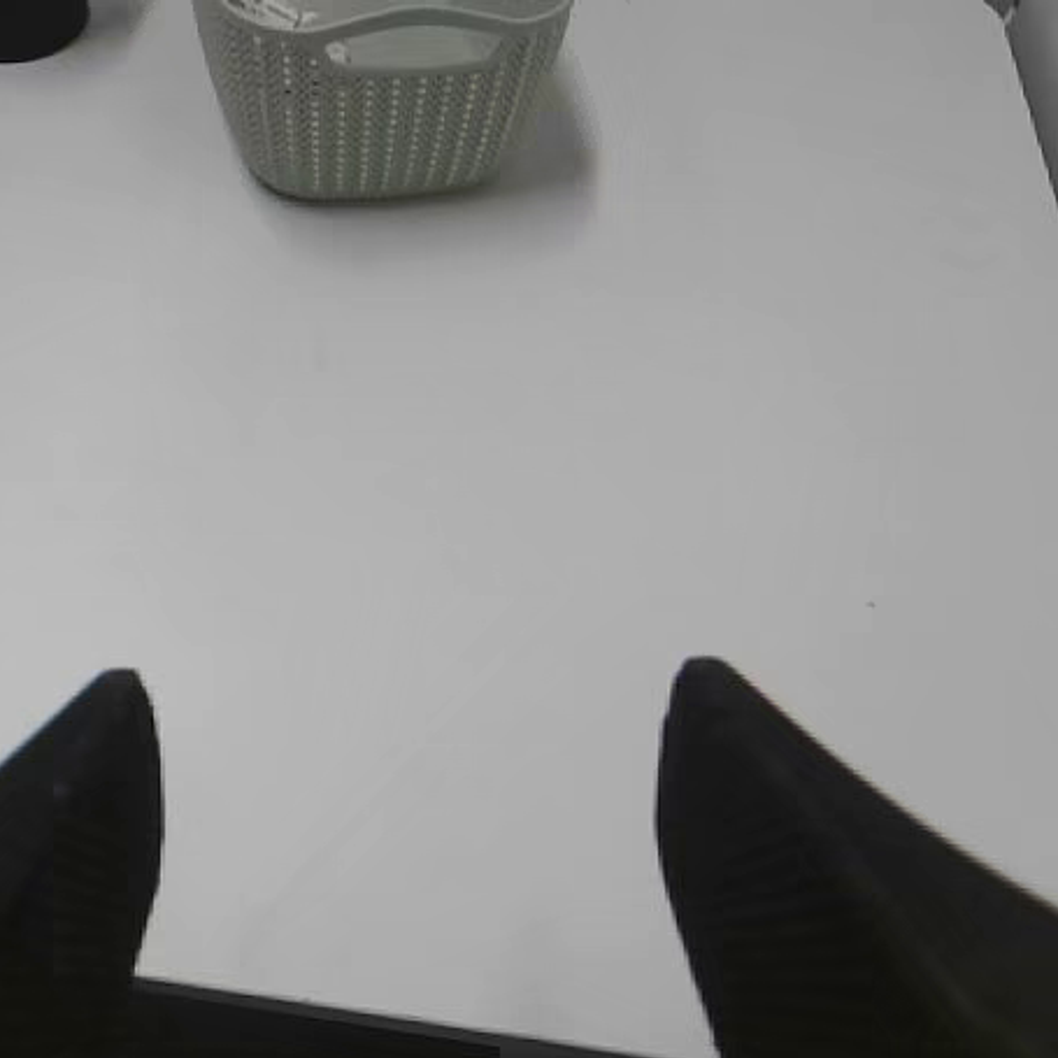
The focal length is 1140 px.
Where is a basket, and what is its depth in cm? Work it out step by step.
Pixel: (356, 98)
Endpoints: (219, 99), (535, 99)
Size in pixels = 535 − 219 = 316 px
Physical size ≈ 12.9 cm
Distance from the camera = focal length × physical size / size in pixels = 1140 × 12.9 / 316 = 46.5 cm
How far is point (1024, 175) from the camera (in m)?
0.545
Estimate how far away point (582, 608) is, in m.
0.390
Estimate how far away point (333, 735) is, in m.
0.355
